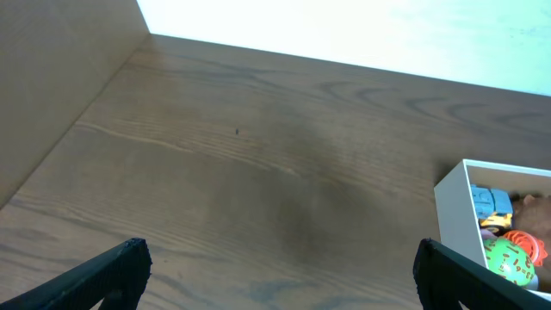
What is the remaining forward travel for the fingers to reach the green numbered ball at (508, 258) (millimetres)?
190

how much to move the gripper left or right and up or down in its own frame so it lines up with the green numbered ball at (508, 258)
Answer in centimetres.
right by 29.6 / down by 20.3

